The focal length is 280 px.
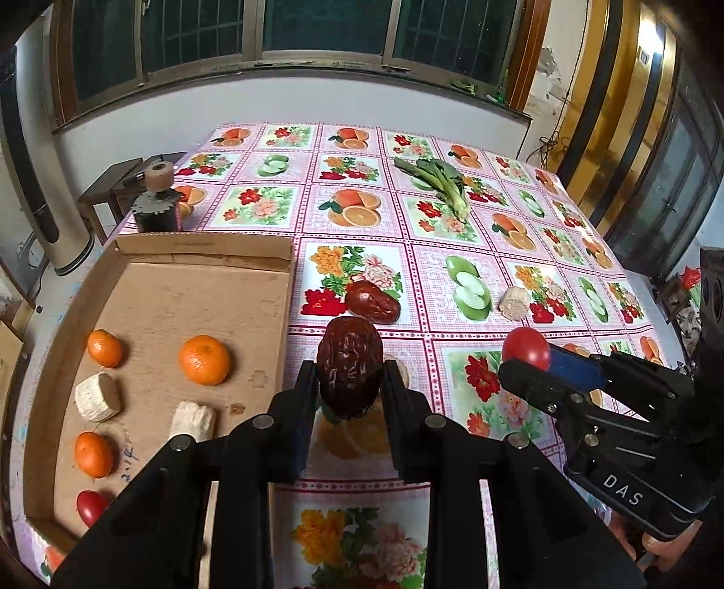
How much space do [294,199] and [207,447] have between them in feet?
1.080

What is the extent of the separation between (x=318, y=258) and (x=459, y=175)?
327 mm

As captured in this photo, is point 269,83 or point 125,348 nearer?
point 125,348

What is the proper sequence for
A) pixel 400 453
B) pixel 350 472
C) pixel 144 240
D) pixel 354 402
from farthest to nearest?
1. pixel 144 240
2. pixel 350 472
3. pixel 354 402
4. pixel 400 453

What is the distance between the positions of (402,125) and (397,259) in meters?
1.142

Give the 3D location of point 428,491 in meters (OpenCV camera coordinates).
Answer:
(0.055, 0.133, 0.152)

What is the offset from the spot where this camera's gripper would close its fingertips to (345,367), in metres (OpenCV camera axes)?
(-0.001, -0.008, -0.024)

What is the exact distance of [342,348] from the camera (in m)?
0.110

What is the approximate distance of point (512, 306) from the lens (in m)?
0.247

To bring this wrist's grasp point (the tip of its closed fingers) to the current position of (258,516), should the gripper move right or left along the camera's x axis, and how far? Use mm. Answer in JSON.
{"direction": "left", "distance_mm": 19}

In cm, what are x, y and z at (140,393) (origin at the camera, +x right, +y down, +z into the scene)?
(-16.0, 7.5, 16.1)

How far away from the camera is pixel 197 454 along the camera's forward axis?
6.6 cm

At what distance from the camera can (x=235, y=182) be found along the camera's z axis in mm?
371

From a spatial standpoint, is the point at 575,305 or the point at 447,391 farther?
the point at 575,305

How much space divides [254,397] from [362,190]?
30.6 centimetres

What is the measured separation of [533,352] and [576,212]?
0.608 m

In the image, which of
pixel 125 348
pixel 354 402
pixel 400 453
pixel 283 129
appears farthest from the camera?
pixel 283 129

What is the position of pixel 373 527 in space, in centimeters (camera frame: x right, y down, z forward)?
(1.6, 14.8, 13.4)

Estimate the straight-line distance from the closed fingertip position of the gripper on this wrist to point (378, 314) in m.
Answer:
0.100

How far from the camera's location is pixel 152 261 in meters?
0.243

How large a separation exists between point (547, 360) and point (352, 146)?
1.606 ft

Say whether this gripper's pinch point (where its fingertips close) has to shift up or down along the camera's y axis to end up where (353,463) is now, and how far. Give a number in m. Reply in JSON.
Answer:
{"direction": "down", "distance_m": 0.076}

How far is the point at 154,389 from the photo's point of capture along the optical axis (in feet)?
0.547

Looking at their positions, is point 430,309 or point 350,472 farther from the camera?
point 430,309

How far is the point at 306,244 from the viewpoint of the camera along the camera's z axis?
29.4cm

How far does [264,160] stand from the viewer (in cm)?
42.3

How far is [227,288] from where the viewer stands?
0.239 metres
